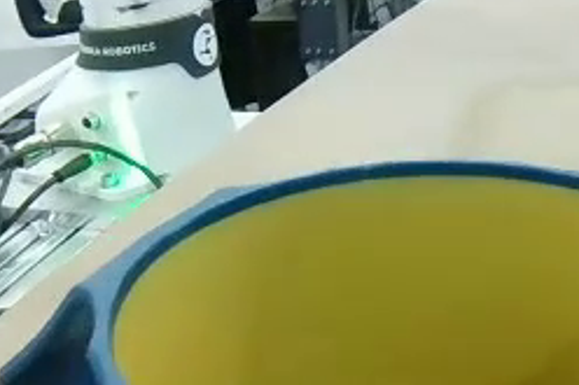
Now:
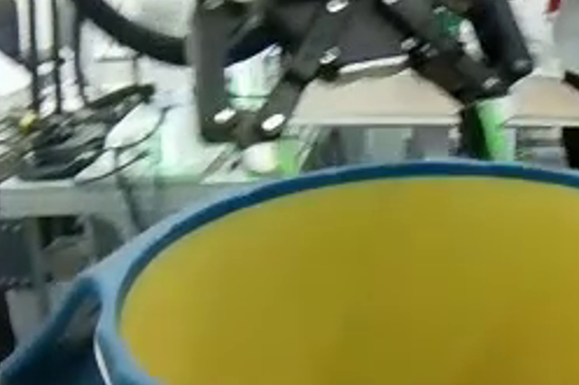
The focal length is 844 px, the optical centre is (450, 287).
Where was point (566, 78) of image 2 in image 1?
out of view
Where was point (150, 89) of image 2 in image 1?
out of view
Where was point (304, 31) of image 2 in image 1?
out of view
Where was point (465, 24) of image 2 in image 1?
out of view
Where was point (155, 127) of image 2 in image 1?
out of view
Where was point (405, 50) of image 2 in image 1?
out of view
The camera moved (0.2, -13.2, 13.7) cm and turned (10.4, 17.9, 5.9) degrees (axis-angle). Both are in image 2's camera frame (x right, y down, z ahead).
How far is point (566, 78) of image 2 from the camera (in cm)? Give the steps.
Same point in image 1: out of view, so can't triangulate
Depth ≈ 191.1 cm
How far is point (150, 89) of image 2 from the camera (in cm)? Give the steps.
Same point in image 1: out of view, so can't triangulate
Depth ≈ 152.6 cm
